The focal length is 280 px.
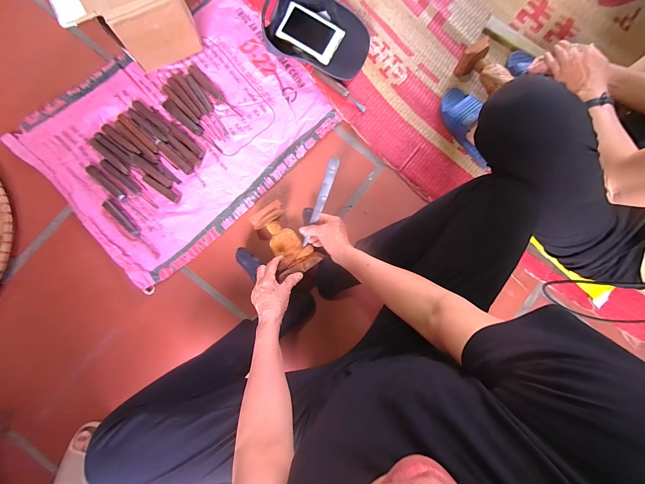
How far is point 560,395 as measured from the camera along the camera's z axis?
16.7 centimetres

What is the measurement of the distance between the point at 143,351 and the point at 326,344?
0.419 metres

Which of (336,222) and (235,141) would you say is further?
(235,141)

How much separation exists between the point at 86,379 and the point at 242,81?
776 mm

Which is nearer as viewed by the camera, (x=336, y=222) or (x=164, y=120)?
(x=336, y=222)

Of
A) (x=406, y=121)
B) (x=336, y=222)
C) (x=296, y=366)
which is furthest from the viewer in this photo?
(x=406, y=121)

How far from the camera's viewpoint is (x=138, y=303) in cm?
65.3

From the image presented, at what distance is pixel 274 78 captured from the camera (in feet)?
2.344

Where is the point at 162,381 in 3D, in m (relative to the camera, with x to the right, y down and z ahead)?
(-0.269, 0.233, 0.474)

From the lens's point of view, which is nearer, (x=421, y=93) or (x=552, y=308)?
(x=552, y=308)

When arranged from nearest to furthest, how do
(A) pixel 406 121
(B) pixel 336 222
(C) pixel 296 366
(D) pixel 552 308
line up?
(D) pixel 552 308
(B) pixel 336 222
(C) pixel 296 366
(A) pixel 406 121

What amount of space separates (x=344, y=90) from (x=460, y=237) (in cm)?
49.1

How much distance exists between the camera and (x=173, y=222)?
67.6cm

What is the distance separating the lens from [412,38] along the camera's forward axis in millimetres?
749

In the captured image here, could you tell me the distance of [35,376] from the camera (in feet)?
1.987

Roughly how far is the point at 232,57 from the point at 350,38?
0.979ft

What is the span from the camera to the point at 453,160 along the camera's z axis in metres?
0.738

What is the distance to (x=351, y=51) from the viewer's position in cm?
71.1

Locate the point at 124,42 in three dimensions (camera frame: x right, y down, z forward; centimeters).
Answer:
(-42.4, -42.7, 60.5)

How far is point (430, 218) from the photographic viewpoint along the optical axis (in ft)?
1.603

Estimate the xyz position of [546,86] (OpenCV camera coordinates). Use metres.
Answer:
(0.282, -0.196, 0.355)

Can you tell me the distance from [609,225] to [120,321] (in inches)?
38.98

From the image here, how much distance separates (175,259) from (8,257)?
0.327 meters
